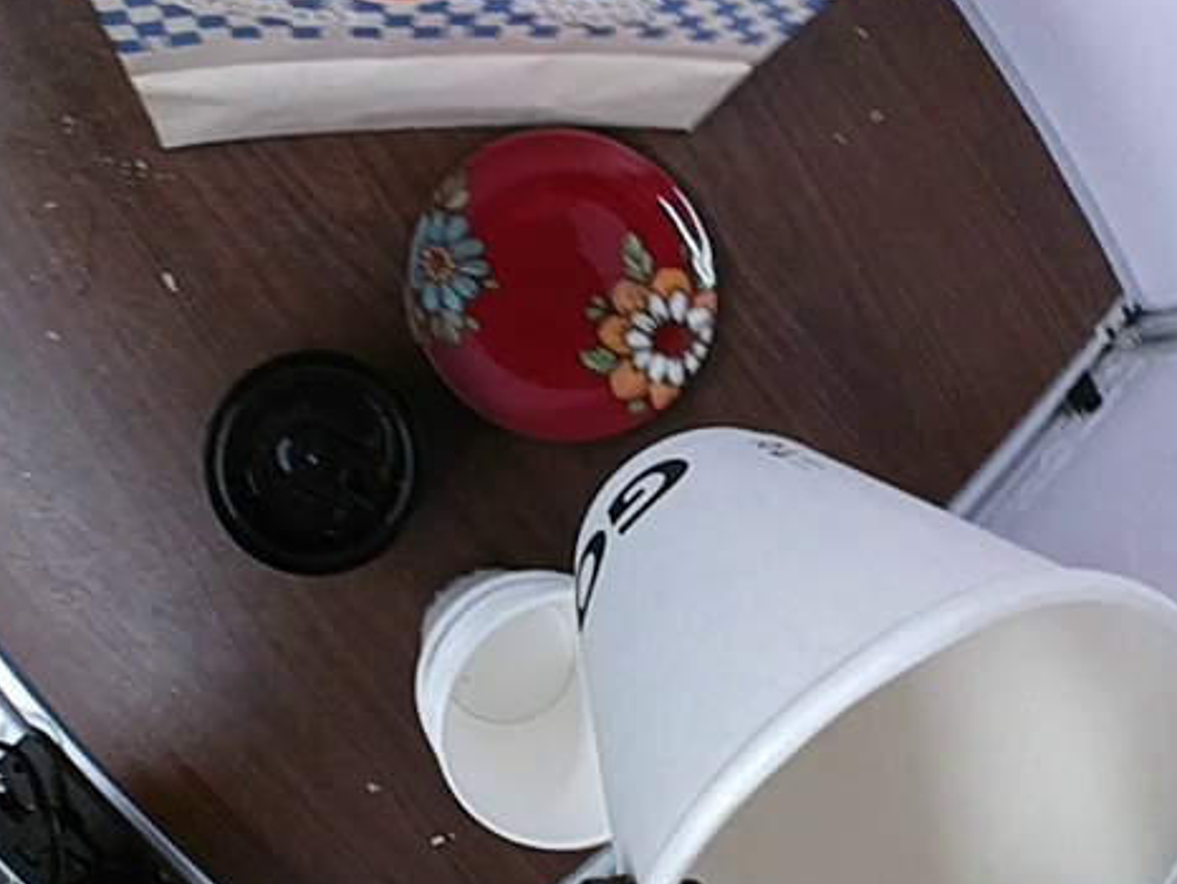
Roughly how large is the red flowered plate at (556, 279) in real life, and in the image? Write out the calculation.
Real size ~ 15.5 cm
Edges: (452, 176), (675, 399)
Apparent size = sqrt((675 - 452)**2 + (399 - 176)**2) = 315 px
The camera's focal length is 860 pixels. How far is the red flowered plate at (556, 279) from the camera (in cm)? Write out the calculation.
Distance = focal length * real size / apparent size = 860 * 15.5 / 315 = 42.3 cm
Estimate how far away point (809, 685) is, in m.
0.08
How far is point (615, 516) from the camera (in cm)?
15.6
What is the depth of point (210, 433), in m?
0.30
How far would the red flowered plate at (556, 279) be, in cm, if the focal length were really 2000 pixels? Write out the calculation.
Distance = focal length * real size / apparent size = 2000 * 15.5 / 315 = 98.4 cm
